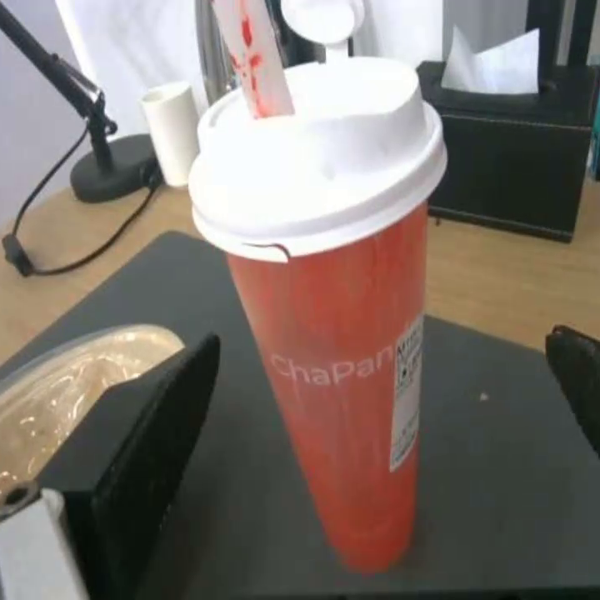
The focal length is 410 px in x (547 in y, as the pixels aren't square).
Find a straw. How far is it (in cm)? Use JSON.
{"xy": [253, 59], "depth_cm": 10.0}
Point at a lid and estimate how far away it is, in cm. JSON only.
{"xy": [319, 176], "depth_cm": 10.7}
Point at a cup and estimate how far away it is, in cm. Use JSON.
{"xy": [341, 350], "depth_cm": 13.6}
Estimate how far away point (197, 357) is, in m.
0.107
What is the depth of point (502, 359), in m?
0.315
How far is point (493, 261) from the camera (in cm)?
39.6
